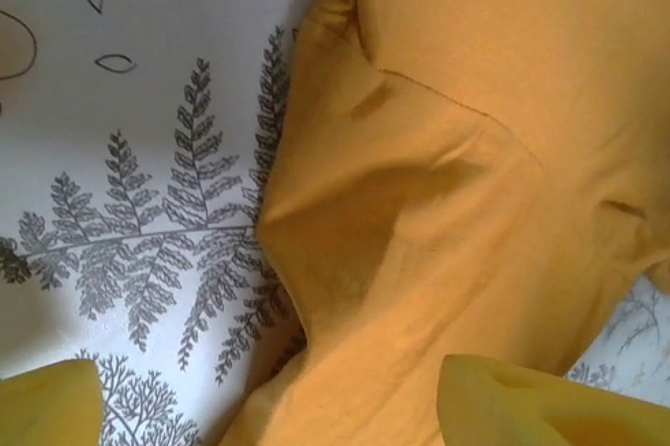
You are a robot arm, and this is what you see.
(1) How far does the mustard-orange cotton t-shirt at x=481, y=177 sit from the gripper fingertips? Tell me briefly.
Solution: Something like 93 mm.
